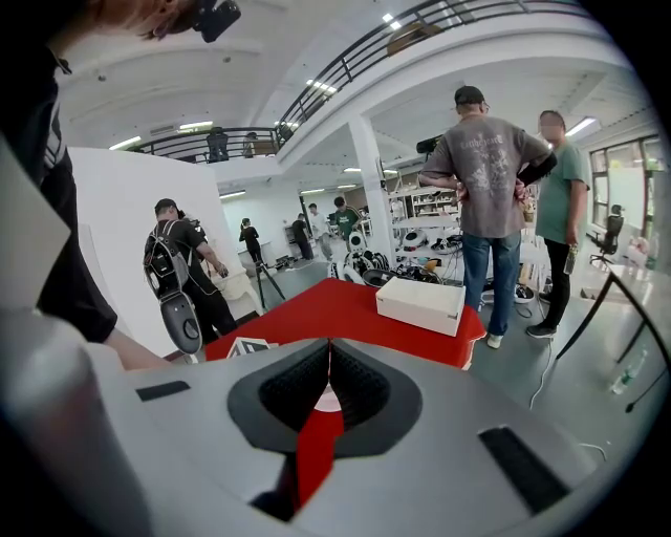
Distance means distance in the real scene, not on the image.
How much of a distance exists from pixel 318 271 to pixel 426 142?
297.1 centimetres

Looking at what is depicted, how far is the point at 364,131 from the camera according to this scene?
1.76 meters

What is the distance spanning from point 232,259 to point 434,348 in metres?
2.10

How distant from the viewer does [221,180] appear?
2732mm

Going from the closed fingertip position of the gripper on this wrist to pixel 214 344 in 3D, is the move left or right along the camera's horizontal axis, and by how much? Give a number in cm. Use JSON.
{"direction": "left", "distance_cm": 48.9}

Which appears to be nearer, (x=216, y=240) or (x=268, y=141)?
(x=216, y=240)

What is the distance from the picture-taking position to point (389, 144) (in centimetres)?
331.7

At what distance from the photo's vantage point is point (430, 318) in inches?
14.53

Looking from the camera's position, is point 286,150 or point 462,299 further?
point 286,150

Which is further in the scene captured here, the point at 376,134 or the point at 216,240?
the point at 376,134

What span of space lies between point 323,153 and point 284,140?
1227 millimetres

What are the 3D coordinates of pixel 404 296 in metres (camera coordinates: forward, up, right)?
(0.444, -0.099, 0.207)

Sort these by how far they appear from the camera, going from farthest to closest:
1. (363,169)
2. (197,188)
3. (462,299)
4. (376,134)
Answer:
1. (376,134)
2. (363,169)
3. (197,188)
4. (462,299)

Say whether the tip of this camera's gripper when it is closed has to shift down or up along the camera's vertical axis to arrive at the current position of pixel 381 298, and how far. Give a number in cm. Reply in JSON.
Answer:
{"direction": "down", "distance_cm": 5.7}

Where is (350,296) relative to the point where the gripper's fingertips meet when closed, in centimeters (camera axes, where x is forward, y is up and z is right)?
(56.5, -9.0, 7.6)

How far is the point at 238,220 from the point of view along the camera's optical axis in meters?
4.10

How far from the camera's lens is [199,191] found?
144.3 cm

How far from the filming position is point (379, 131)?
2734mm

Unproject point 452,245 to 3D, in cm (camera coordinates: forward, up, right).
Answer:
(166.3, 20.8, 142.9)

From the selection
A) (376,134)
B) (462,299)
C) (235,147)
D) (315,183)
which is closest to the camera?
(462,299)

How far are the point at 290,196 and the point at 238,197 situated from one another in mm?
1631

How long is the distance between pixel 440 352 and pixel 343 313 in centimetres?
34.7

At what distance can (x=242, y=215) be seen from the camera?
4.14 metres

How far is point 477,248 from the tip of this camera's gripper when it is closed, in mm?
1084

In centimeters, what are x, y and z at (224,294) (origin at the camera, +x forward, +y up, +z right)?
(144.1, -32.3, -113.7)

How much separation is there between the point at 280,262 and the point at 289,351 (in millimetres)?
4557

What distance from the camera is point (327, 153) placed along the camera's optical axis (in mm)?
3289
